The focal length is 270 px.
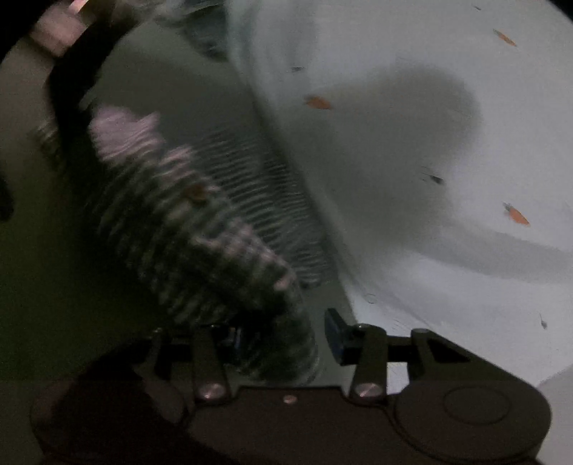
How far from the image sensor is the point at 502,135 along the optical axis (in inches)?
14.43

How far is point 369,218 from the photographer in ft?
1.811

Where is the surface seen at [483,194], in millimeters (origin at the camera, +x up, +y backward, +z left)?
(105, -416, -373)

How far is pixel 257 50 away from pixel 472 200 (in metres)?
0.643

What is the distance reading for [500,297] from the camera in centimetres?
44.1

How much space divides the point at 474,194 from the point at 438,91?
0.721ft

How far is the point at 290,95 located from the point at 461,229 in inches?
19.09

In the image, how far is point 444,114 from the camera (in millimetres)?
416

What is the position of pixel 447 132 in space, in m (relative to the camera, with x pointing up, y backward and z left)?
(0.228, -0.424, -0.305)

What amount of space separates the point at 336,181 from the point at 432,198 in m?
0.210

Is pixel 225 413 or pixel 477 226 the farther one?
pixel 477 226

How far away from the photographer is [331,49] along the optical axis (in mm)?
483

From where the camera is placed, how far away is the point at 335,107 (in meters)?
0.520

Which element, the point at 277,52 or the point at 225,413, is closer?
the point at 225,413

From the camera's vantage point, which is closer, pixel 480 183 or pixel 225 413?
pixel 225 413

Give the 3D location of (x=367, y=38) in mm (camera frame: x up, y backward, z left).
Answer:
(468, -439, -166)

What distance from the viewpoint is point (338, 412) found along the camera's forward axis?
0.049m

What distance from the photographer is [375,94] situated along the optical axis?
0.473 metres

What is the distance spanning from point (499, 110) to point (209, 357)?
0.607 meters

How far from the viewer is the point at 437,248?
49.5 centimetres
